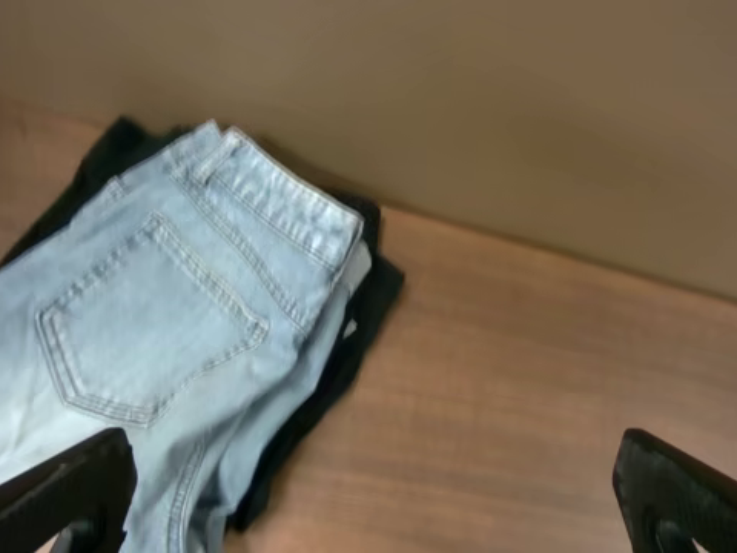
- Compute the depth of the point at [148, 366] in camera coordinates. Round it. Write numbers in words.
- Thirty-six centimetres.
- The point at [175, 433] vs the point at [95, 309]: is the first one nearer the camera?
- Yes.
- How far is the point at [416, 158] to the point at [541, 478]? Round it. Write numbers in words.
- Twenty-eight centimetres.
